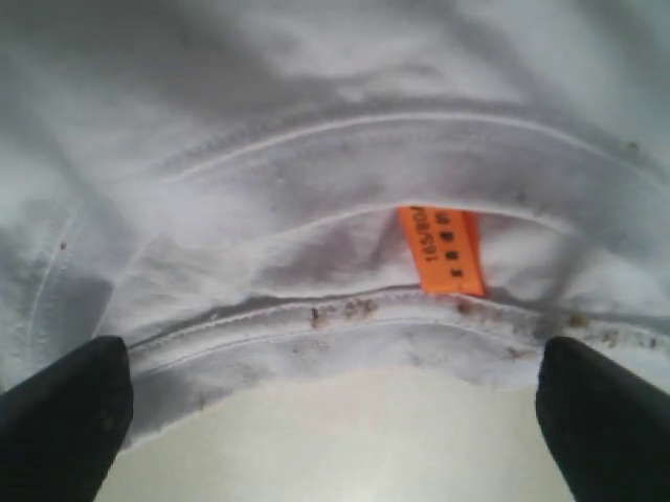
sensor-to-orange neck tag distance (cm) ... 12
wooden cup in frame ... false
